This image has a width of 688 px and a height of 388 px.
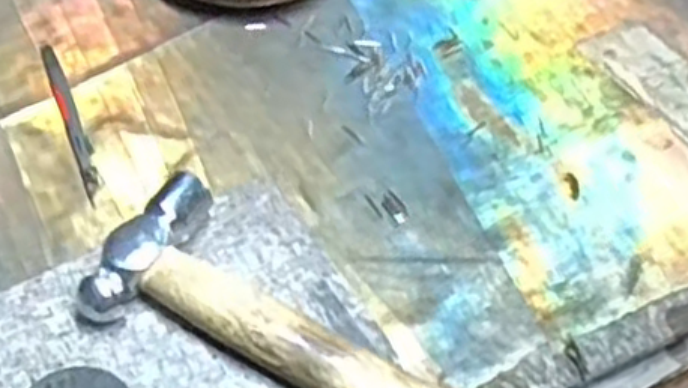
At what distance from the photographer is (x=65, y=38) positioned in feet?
1.63

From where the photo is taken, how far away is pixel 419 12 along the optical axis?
531 mm

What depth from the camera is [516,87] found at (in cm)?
49.7

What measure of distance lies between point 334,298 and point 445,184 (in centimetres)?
13.3

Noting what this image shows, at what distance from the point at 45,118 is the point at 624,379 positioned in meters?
0.29

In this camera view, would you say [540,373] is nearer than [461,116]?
Yes

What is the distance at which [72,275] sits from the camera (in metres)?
0.34

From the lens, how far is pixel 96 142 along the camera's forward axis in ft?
1.49

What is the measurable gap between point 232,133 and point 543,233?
153 mm

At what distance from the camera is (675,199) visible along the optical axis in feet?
1.50

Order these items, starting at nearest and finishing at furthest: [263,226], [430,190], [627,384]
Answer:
[263,226]
[627,384]
[430,190]

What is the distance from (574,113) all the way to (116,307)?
26.5 centimetres

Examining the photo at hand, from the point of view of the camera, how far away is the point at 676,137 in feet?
1.59

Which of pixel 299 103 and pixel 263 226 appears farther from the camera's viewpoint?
pixel 299 103

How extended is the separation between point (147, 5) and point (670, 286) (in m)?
0.30

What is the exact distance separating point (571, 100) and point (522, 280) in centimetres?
11.7

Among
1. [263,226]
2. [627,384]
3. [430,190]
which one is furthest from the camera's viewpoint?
[430,190]

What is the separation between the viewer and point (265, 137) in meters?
0.47

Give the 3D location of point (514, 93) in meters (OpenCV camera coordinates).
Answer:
(0.085, -0.050, 0.493)

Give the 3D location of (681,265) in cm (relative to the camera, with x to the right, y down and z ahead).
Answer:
(14.6, 3.1, 43.3)

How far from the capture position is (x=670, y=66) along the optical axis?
515 mm

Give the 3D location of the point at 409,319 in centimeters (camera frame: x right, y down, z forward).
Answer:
(2.7, 5.2, 40.4)

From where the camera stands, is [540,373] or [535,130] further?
[535,130]
